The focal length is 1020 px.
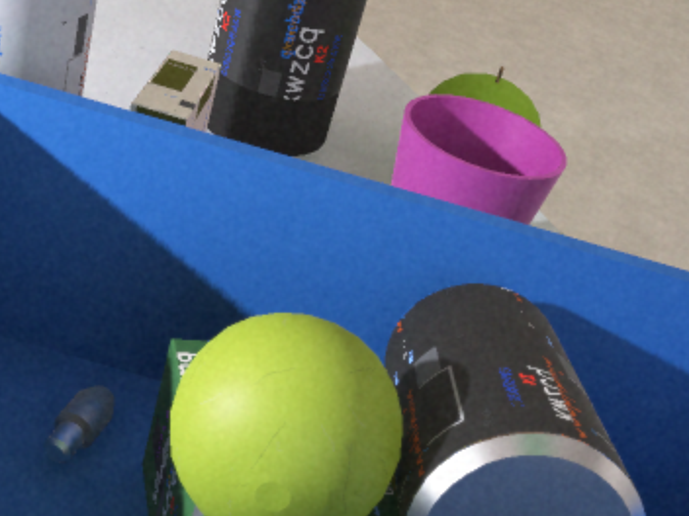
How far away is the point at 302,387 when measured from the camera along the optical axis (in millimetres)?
262

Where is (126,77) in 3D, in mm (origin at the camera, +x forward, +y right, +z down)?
(677, -147, -122)

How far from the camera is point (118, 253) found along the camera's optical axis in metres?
0.404

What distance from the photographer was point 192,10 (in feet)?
2.651

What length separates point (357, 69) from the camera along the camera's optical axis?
0.797 m

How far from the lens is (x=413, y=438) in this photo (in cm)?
30.0

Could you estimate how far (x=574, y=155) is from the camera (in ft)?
8.332

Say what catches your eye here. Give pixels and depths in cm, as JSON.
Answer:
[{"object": "can", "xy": [505, 472], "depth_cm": 27.0}]

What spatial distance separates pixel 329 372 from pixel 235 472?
0.035 meters

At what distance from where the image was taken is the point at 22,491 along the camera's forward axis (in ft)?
1.209

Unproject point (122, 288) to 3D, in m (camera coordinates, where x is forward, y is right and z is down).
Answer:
(0.413, -0.091, 0.012)

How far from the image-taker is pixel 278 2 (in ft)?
1.924
